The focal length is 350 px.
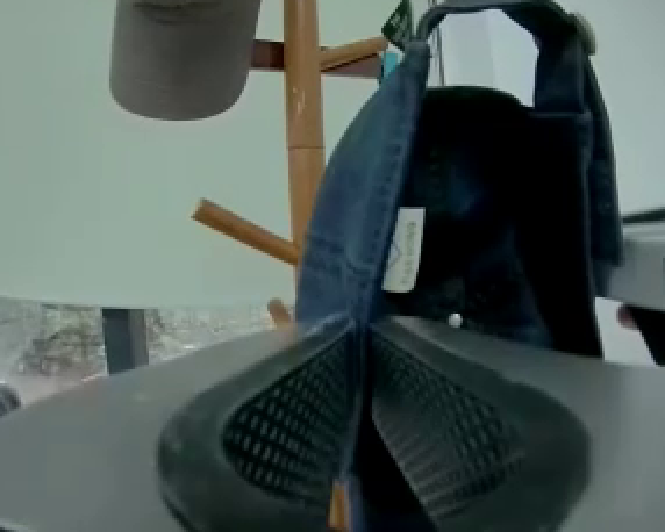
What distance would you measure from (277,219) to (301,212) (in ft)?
2.02

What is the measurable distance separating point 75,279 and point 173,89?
2.642 feet

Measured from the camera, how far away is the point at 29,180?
0.73m

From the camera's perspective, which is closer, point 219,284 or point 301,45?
point 301,45

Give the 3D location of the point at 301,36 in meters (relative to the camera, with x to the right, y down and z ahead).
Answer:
(-0.029, -0.192, 0.251)

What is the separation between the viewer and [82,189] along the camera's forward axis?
2.524ft

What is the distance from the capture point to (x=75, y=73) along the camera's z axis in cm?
69.9

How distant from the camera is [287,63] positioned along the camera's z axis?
10.20 inches

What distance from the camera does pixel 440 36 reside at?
87.6 cm

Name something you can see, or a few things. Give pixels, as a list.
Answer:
- denim [403, 203]

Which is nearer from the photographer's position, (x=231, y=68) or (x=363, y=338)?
(x=363, y=338)

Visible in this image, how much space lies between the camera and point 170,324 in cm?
108.8

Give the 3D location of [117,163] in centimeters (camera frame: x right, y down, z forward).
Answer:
(-53.8, -22.2, 77.5)

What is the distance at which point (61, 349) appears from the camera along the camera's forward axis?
4.674ft

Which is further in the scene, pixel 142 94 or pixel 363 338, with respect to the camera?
pixel 142 94

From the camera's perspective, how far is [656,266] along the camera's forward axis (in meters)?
0.12

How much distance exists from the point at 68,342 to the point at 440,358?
1.81m

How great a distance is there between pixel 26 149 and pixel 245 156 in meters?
0.59
